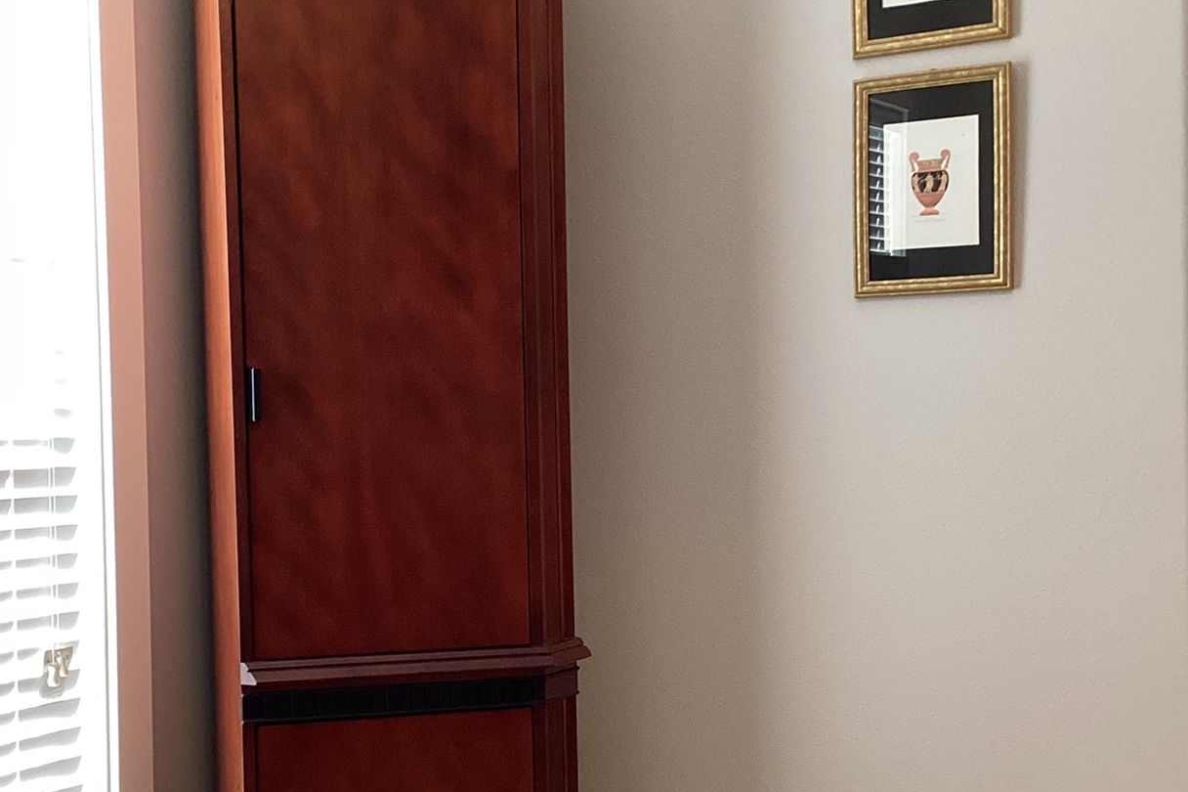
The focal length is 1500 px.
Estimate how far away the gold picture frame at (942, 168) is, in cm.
237.3
